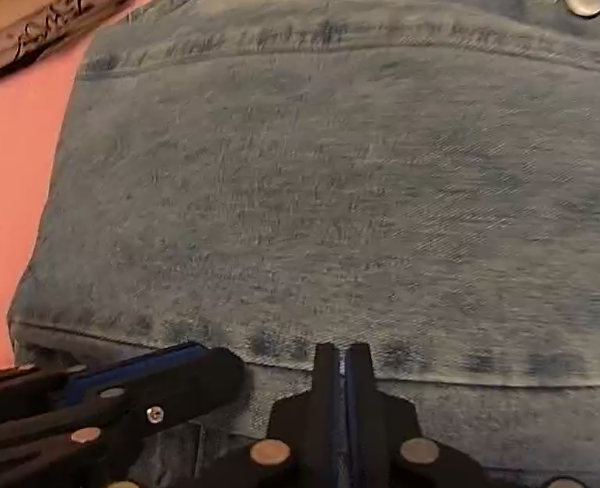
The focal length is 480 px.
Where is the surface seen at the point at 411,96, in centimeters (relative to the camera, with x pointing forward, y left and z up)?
(17.6, -4.4, 5.8)

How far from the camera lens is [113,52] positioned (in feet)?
0.89

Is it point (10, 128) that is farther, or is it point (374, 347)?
point (10, 128)

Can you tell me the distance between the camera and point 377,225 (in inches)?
6.57

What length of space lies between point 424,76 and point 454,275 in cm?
8.2

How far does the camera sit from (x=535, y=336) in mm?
135

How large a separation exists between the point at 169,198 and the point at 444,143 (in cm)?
12.2

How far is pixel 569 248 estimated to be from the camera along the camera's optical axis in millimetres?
137

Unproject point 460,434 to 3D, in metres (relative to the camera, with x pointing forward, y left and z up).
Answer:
(0.135, -0.050, -0.061)

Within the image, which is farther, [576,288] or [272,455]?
[576,288]

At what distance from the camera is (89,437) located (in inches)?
3.62

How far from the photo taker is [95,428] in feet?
0.32

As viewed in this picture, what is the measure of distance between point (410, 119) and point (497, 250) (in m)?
0.06

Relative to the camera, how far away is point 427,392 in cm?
14.4

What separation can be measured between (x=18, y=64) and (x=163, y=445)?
1.193 ft

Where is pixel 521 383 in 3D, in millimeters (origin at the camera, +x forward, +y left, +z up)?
(132, -69, -44)

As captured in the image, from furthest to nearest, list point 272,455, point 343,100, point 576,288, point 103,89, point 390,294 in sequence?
1. point 103,89
2. point 343,100
3. point 390,294
4. point 576,288
5. point 272,455

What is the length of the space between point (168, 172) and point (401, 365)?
0.14 m

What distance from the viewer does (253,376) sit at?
0.555 ft

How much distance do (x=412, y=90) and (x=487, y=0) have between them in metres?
0.06

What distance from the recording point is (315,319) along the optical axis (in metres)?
0.17

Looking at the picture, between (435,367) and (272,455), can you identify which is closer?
(272,455)

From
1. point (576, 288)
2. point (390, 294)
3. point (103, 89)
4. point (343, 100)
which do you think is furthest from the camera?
point (103, 89)
